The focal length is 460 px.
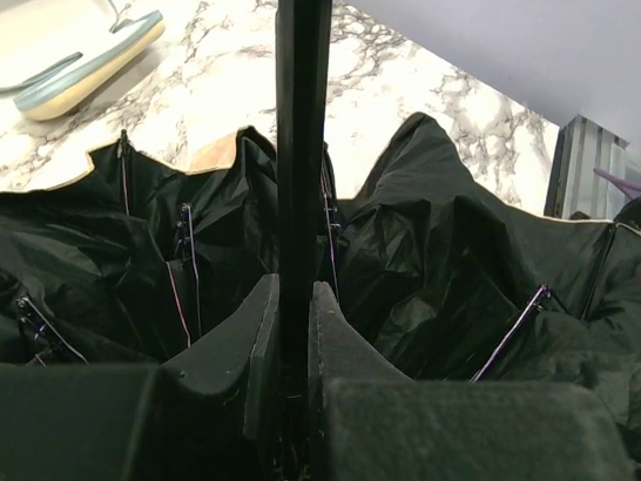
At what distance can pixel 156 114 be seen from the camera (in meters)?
0.48

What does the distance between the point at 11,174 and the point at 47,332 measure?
243mm

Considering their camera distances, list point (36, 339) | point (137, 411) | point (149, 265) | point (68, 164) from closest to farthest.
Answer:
point (137, 411) < point (36, 339) < point (149, 265) < point (68, 164)

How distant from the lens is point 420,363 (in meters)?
0.26

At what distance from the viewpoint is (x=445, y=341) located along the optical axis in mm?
263

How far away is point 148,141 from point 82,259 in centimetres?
24.2

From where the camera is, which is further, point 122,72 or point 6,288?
point 122,72

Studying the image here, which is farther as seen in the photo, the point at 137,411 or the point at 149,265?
the point at 149,265

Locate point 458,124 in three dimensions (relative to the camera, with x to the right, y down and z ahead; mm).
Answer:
(188, -158, 628)

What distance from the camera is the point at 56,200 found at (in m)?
0.27

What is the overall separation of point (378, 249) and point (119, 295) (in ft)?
0.47

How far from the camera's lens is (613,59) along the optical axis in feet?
2.10

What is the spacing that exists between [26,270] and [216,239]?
0.329 ft

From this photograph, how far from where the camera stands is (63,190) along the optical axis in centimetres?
26.5

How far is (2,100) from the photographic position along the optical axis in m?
0.43

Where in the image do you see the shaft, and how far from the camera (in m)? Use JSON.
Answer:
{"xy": [304, 90], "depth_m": 0.078}

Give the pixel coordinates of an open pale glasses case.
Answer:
(40, 43)

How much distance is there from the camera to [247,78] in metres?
0.55

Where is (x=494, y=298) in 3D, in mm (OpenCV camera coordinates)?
(101, 34, 269)
